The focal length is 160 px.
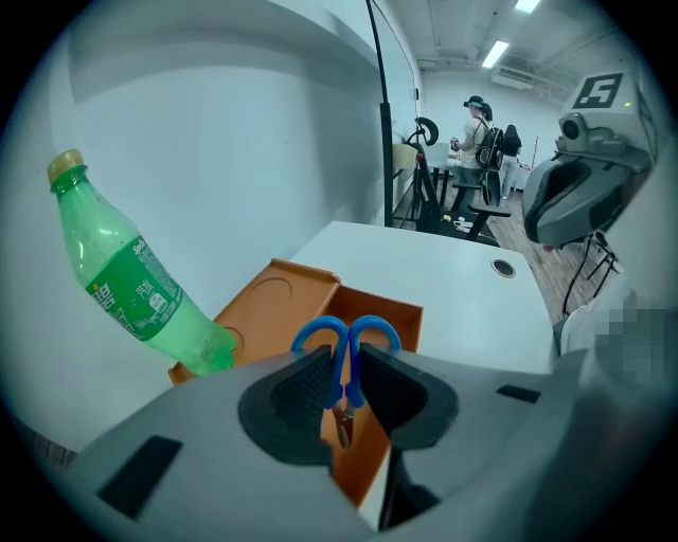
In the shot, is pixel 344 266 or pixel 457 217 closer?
pixel 344 266

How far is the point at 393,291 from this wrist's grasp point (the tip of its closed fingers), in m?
0.196

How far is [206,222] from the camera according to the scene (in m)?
0.337

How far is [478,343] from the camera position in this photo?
18.3 cm

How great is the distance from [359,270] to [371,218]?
1.192m

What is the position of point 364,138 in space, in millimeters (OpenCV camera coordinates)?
(176, -945, 959)

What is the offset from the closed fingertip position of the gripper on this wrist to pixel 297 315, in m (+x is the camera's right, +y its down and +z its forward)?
(-0.062, 0.006, 0.081)

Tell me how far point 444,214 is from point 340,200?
2.888ft

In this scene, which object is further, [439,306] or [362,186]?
[362,186]

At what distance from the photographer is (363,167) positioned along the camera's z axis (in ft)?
3.464

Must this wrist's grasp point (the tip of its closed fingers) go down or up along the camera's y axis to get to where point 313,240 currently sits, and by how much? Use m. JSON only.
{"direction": "up", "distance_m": 0.134}

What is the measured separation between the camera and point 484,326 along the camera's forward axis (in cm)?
19.9

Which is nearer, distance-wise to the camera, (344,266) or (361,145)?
(344,266)

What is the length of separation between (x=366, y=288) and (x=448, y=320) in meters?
0.155

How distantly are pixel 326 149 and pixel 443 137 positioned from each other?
12.860ft

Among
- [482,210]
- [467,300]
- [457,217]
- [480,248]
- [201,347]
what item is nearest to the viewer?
[201,347]

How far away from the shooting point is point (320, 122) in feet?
1.878

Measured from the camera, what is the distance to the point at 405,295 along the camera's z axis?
273 mm

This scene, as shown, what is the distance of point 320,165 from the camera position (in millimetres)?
664

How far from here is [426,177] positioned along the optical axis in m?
0.739

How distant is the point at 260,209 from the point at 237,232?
0.109 meters

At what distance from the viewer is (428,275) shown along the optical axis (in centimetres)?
30.0

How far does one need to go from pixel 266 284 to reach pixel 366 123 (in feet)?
4.303

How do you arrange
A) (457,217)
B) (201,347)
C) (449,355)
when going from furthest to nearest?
1. (457,217)
2. (449,355)
3. (201,347)

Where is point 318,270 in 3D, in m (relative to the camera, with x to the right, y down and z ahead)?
(-0.033, 0.003, 0.235)

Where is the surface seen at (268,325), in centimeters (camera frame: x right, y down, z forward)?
(-9.0, 7.1, 18.3)

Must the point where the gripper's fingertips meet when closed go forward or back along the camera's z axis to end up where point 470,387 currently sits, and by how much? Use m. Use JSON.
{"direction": "back", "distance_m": 0.068}
